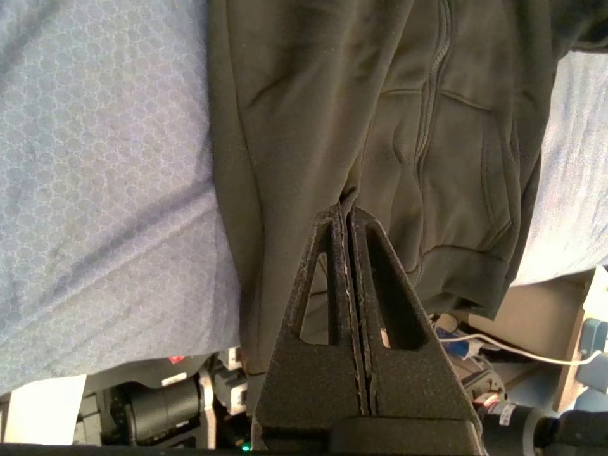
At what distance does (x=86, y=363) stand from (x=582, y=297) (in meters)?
1.287

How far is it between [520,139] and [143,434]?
2.458 feet

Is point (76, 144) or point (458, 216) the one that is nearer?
point (76, 144)

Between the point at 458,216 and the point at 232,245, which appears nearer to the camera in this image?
the point at 232,245

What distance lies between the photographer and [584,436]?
1.568 ft

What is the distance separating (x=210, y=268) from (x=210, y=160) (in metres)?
0.076

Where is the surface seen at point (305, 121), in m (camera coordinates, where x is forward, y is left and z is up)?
(0.248, 0.000, 0.064)

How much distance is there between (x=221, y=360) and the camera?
2.719ft

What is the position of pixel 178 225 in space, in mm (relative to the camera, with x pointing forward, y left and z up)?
(255, 78, 1)

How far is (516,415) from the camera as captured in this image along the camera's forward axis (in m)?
0.553

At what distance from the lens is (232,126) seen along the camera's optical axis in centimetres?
24.5

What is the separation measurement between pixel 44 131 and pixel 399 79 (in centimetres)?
25.4

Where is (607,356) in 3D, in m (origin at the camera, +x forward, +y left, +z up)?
(1.165, -0.871, -0.371)

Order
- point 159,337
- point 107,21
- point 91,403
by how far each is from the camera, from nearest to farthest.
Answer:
point 107,21 → point 159,337 → point 91,403

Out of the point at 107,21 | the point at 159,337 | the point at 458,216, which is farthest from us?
the point at 458,216

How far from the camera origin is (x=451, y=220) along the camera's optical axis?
1.436ft

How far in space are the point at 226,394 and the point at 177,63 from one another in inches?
29.73

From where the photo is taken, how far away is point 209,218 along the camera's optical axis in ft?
0.883

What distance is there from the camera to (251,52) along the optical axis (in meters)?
0.240

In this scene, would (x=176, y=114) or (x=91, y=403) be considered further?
(x=91, y=403)

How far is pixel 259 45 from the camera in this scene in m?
0.241

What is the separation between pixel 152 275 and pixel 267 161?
0.335 feet

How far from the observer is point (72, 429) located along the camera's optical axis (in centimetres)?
58.1
